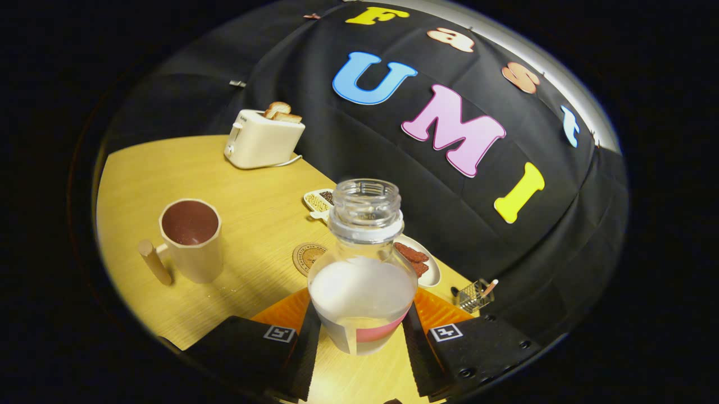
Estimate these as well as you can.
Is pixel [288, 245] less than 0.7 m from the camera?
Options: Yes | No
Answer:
Yes
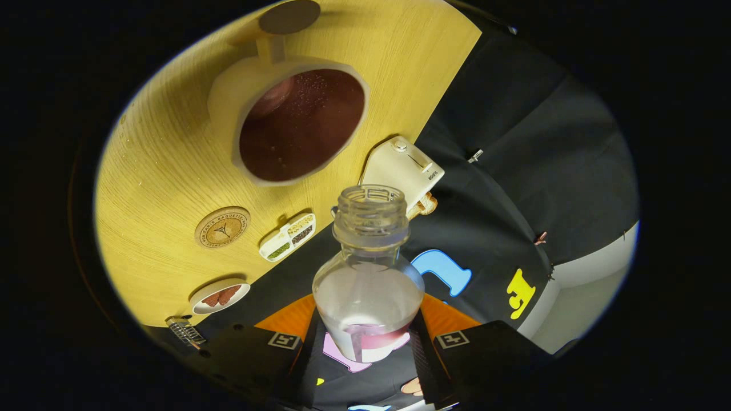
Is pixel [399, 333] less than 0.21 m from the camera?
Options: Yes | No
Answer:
Yes
